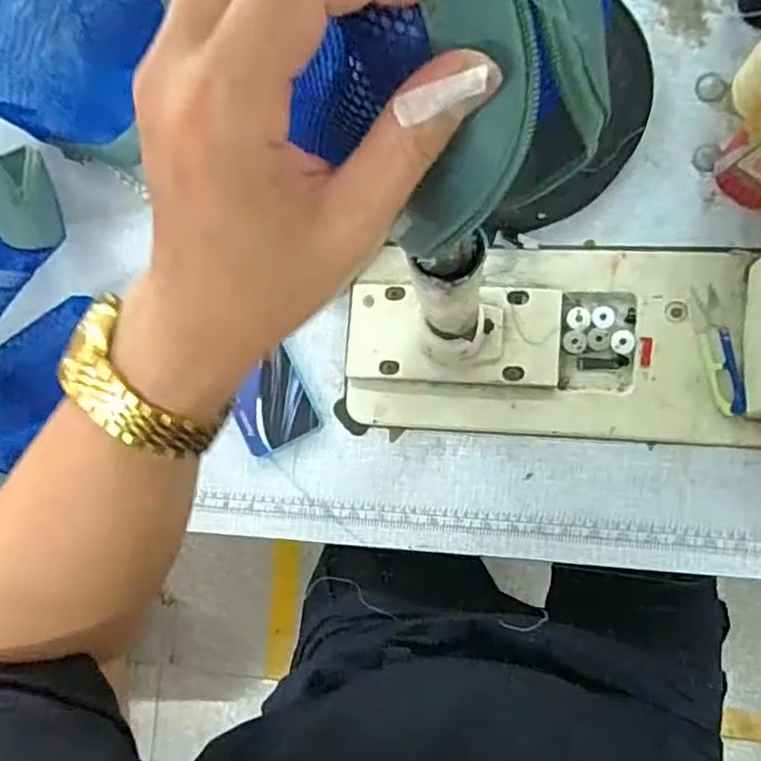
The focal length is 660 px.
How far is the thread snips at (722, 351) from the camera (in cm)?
59.0
